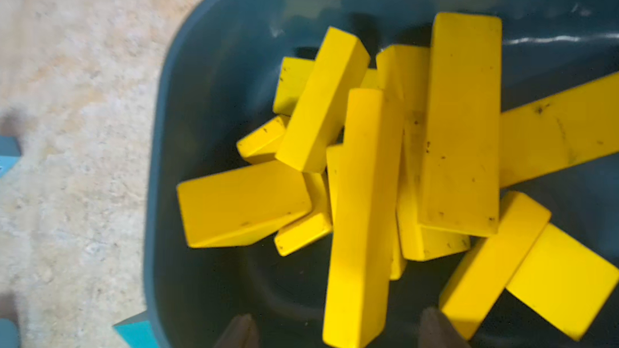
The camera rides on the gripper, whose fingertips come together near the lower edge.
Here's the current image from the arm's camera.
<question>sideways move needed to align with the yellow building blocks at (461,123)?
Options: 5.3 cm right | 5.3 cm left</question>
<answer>5.3 cm right</answer>
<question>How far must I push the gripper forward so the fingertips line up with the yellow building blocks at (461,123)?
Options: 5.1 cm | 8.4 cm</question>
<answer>8.4 cm</answer>
